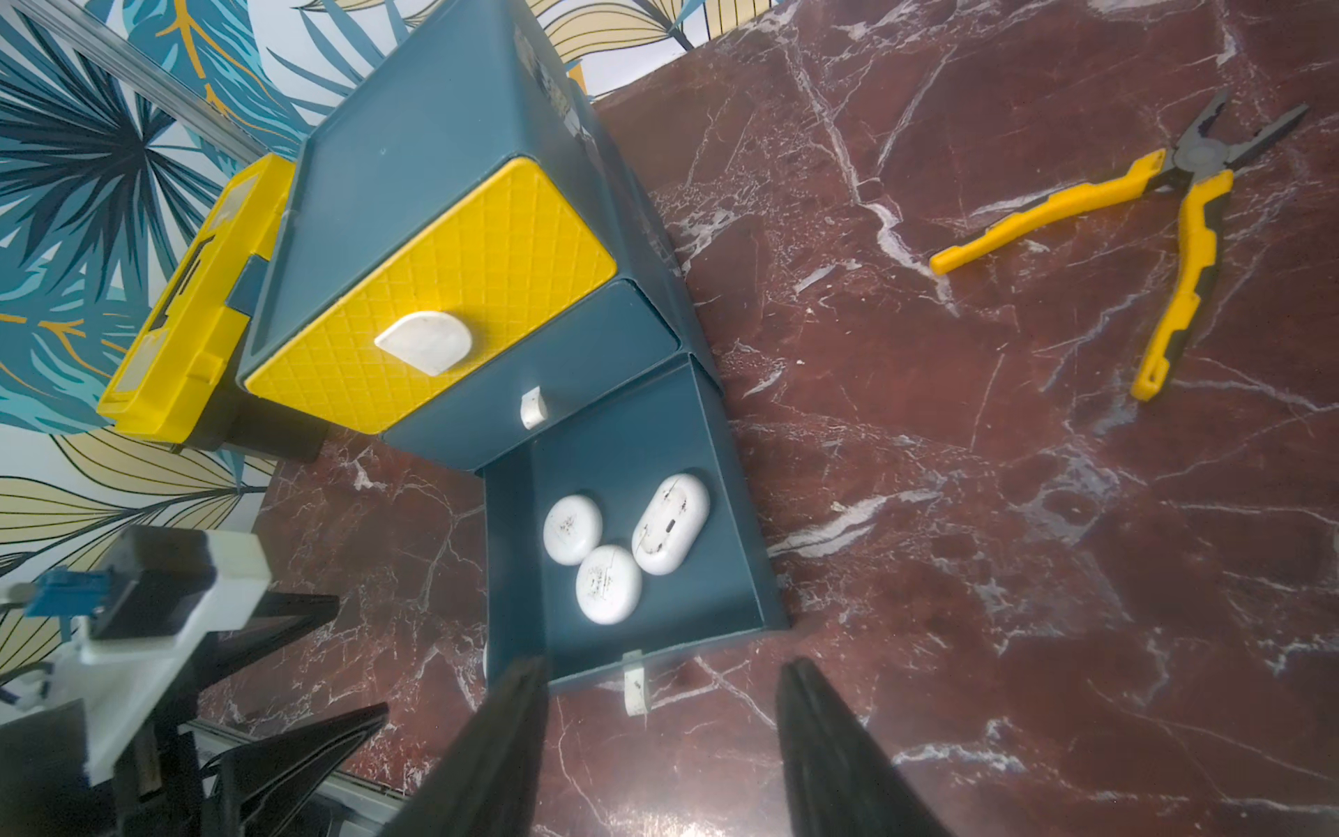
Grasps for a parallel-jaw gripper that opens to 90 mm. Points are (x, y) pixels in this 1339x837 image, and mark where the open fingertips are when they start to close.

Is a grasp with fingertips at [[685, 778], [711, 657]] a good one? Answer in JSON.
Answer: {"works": false, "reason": "misses"}

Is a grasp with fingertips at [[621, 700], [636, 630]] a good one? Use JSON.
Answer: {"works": true}

